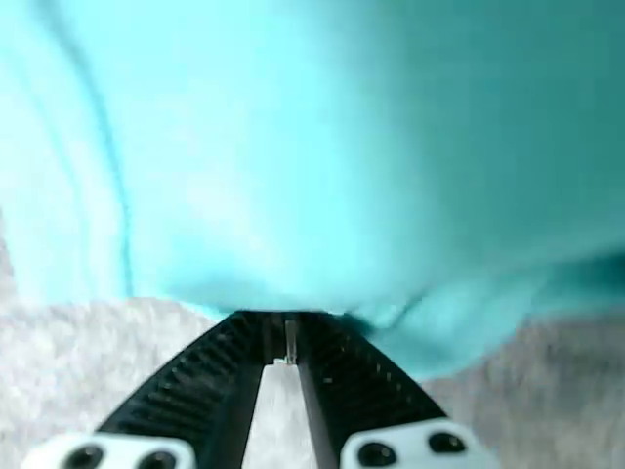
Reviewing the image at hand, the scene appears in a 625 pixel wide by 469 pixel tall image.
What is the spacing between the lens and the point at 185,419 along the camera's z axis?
0.270 feet

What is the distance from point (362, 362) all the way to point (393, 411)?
16mm

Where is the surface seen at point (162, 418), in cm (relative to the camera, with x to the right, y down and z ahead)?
(-2.5, 3.5, 8.2)

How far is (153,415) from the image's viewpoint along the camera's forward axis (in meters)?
0.08

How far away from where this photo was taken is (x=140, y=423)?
8.0 centimetres

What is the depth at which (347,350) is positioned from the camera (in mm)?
103

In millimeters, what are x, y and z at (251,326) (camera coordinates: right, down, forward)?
(-12, 25, 113)

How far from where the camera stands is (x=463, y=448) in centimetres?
7.3

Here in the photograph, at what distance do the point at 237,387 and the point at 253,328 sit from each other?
2.0 centimetres

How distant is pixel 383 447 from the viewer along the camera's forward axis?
7.4 cm

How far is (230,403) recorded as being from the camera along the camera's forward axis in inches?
3.48

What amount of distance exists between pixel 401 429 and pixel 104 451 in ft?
0.16

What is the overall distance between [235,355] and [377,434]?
3.9 cm

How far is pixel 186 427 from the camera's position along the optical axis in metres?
0.08

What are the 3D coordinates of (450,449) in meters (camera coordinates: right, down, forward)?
(0.025, 0.037, 0.075)

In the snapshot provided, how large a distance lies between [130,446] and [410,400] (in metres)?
0.05

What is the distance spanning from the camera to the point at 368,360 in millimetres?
100
